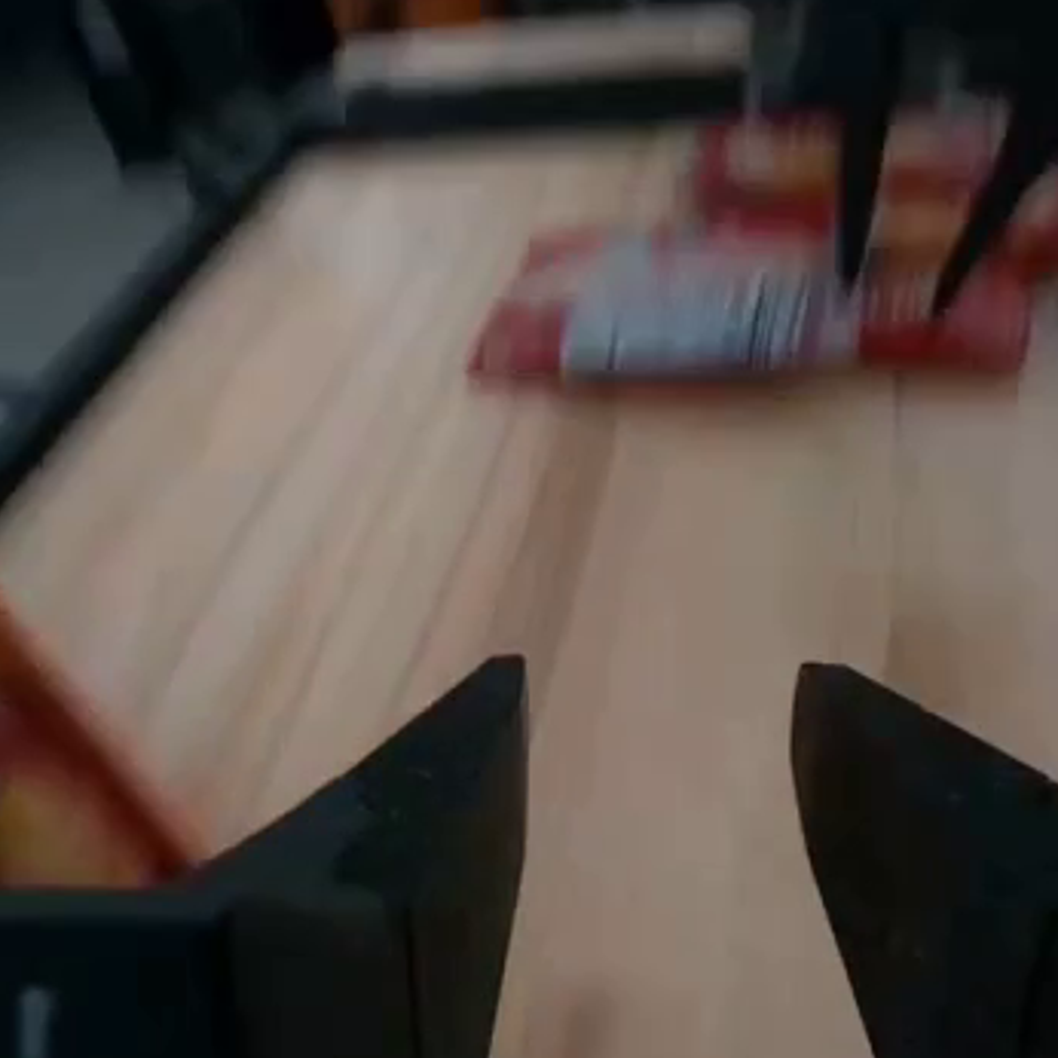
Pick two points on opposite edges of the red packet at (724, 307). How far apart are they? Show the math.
Real span ~ 23.9 cm
Edge pixels: (496, 307), (1028, 307)
Span in pixels = 1028 - 496 = 532 px
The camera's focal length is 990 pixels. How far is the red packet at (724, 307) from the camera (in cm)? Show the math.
Distance = focal length * real span / span in pixels = 990 * 23.9 / 532 = 44.5 cm
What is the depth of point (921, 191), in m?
0.491
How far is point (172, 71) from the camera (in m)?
3.065
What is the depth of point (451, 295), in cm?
52.1
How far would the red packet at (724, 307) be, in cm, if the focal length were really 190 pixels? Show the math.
Distance = focal length * real span / span in pixels = 190 * 23.9 / 532 = 8.5 cm
